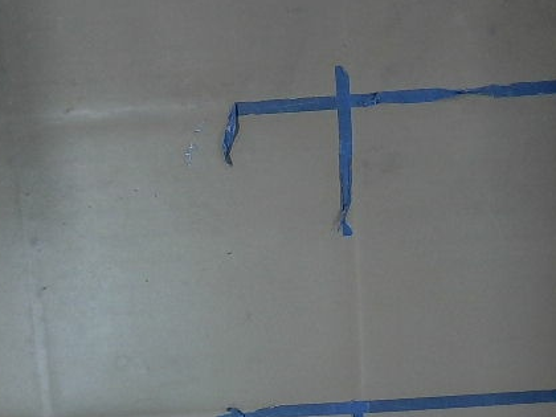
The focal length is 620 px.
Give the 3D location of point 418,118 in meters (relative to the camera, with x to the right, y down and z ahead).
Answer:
(0.107, -0.068, 0.467)

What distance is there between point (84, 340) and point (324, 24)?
1.012 ft

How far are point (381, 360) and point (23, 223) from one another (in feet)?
0.987

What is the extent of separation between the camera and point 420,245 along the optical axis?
476 mm

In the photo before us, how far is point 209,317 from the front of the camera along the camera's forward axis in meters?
0.485

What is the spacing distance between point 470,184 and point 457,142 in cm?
3.4

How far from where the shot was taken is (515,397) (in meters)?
0.487

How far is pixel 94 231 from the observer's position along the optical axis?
478 millimetres

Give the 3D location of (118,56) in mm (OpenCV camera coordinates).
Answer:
(-120, -114, 465)

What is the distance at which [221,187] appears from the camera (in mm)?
474

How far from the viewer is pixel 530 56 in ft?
1.512

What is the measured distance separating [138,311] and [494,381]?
288 mm

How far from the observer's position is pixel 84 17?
462 millimetres

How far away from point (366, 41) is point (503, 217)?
0.171 meters

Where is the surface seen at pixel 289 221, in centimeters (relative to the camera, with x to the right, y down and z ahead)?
(0.9, 1.0, 47.6)

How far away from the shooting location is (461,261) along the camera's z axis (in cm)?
47.7

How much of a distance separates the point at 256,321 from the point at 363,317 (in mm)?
84

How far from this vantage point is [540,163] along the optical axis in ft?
1.538
